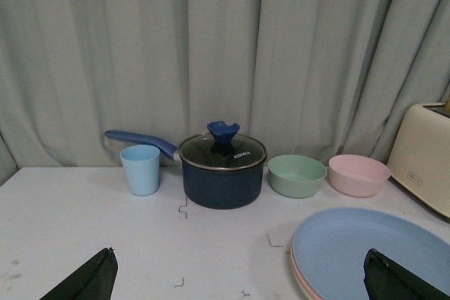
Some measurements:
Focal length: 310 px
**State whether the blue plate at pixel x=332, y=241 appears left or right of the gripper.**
I'd say right.

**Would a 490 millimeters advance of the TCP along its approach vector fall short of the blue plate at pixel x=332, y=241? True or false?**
false

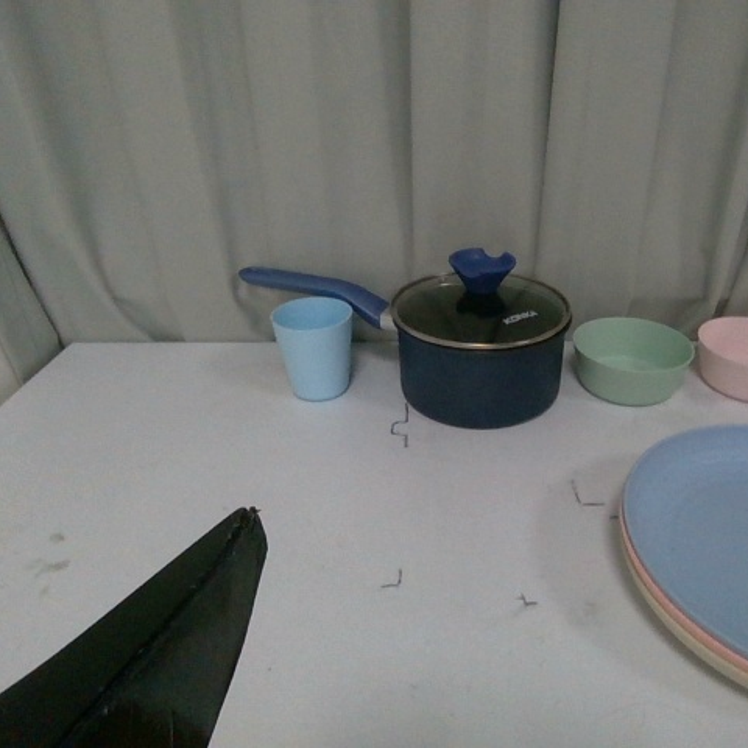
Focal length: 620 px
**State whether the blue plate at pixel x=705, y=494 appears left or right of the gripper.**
I'd say right.

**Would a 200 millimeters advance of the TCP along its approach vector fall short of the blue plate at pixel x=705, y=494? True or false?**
true

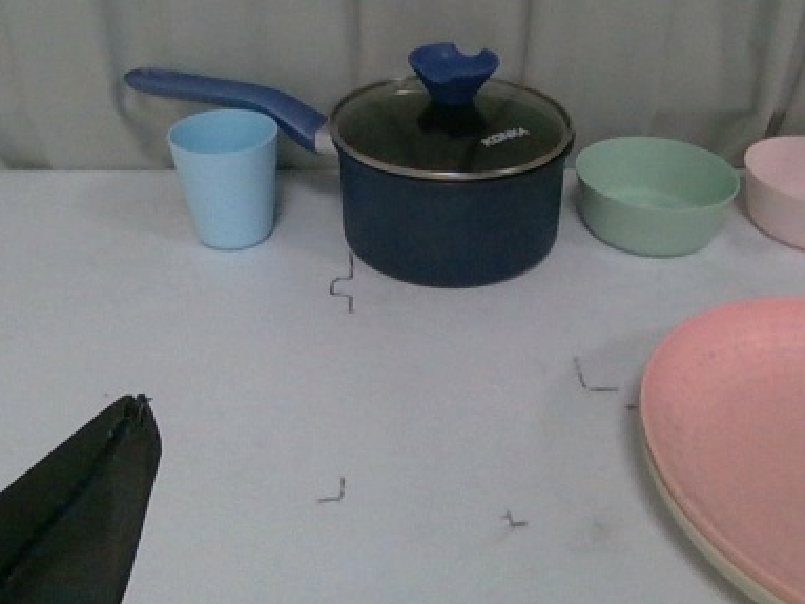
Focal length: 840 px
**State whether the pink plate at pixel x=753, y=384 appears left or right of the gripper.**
I'd say right.

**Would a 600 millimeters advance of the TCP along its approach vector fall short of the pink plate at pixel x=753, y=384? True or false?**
false

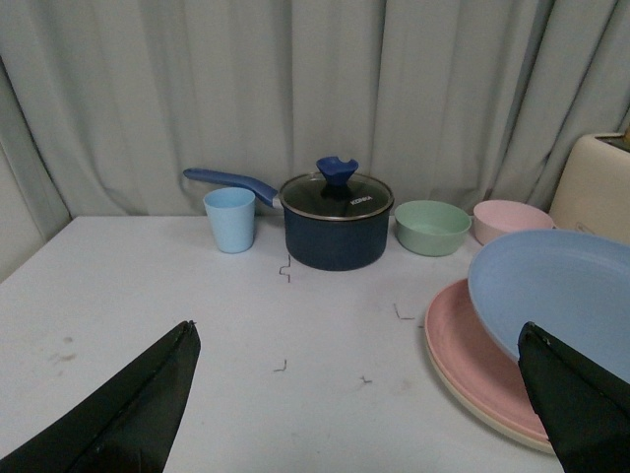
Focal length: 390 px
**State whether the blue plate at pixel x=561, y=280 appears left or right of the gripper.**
I'd say right.

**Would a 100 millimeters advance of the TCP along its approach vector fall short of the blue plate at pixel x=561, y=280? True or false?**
true

